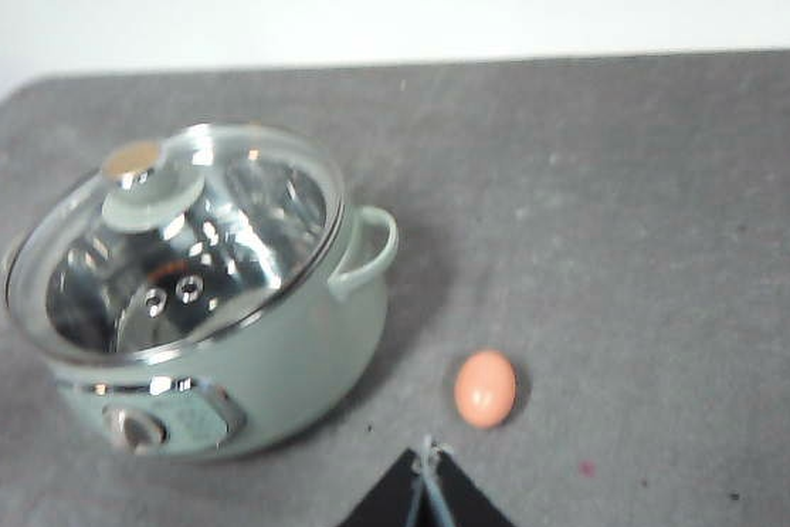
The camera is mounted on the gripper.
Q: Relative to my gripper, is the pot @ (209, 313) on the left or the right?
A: left
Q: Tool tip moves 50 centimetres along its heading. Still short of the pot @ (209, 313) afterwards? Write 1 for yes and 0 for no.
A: 0
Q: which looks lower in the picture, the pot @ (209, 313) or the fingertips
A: the fingertips
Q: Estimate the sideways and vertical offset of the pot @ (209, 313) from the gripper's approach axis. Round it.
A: 18 centimetres left, 10 centimetres down
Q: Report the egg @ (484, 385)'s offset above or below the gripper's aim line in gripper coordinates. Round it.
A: 12 centimetres down
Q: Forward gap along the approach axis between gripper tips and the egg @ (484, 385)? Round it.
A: 28 centimetres
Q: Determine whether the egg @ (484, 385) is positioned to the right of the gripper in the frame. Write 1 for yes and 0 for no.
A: 1
